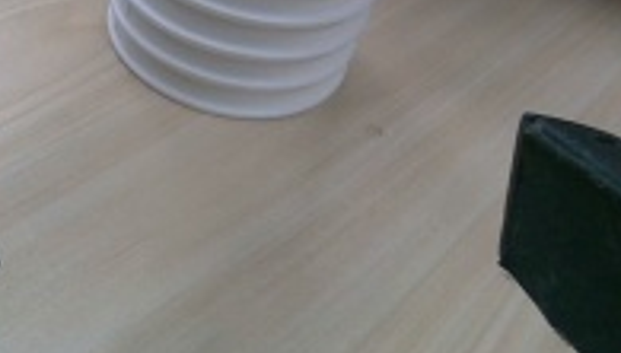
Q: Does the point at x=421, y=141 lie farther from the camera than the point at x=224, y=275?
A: Yes.
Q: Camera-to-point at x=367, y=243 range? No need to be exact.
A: Depth: 21cm.
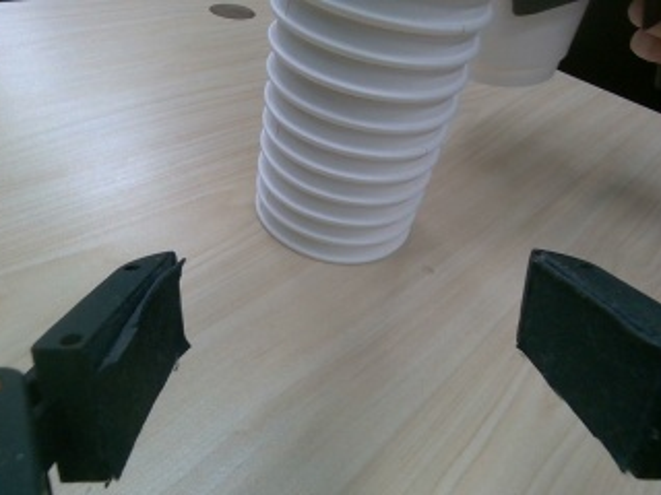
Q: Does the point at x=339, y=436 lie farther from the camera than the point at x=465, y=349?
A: No.
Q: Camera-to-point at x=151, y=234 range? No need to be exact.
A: Depth: 22cm.
